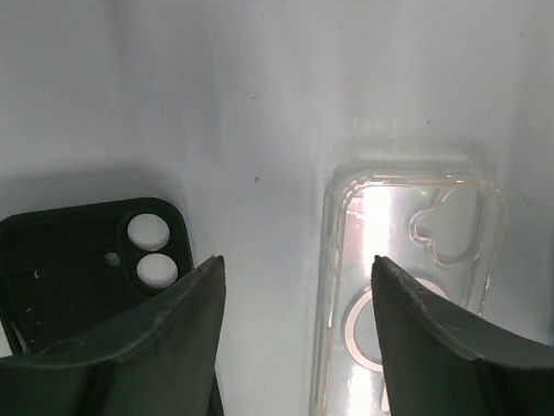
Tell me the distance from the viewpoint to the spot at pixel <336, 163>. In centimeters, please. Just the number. 17.9
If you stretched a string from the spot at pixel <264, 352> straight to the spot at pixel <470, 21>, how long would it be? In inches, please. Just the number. 6.6
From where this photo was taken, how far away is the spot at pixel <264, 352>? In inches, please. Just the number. 7.9
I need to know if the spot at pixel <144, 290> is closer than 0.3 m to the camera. Yes.
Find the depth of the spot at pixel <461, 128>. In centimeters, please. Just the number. 18.1
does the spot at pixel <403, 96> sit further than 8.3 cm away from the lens Yes.
